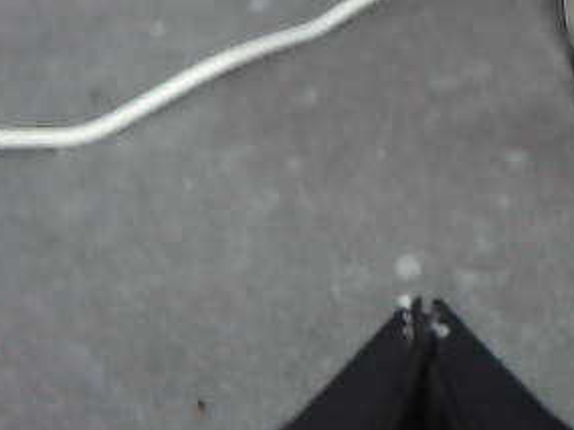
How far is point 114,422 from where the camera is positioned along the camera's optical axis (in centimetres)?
30.7

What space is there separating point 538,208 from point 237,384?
12.5cm

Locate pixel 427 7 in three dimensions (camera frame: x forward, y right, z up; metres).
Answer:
(0.506, 0.078, 0.117)

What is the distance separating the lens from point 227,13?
56.8cm

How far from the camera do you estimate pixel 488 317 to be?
0.969 feet

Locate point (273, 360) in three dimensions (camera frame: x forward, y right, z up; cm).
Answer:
(30.9, -0.4, -4.7)

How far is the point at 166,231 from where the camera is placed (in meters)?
0.39

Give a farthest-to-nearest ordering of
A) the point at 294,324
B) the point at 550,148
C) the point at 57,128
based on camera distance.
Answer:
the point at 57,128 > the point at 550,148 > the point at 294,324

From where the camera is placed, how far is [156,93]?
1.594 ft

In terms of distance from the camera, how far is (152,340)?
1.097ft

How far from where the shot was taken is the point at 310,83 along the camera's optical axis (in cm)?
46.4

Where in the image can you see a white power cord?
[172, 85]

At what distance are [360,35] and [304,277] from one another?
201 mm

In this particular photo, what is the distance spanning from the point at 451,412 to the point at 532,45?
0.37 metres

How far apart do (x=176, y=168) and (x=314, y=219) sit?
0.09 metres

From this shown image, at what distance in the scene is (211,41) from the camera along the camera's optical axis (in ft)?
1.77

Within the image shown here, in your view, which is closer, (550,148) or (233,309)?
(233,309)

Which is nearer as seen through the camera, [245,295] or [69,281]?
[245,295]
